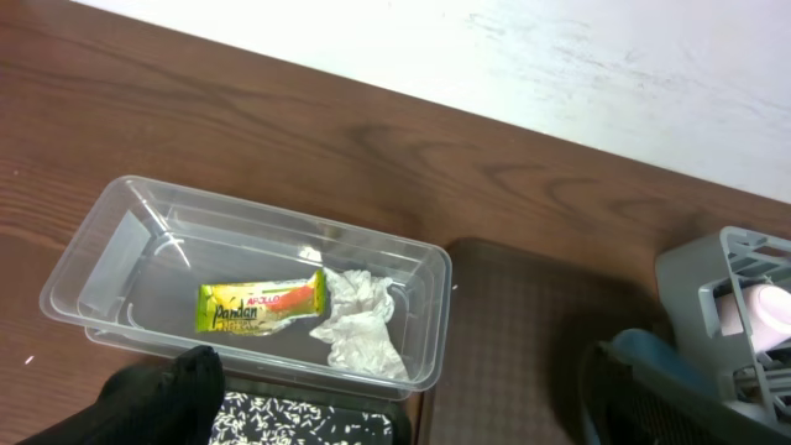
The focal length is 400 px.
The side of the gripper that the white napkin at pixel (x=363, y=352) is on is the left.
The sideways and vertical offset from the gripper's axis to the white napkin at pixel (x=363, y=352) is 3.3 cm to the left and 21.7 cm down.
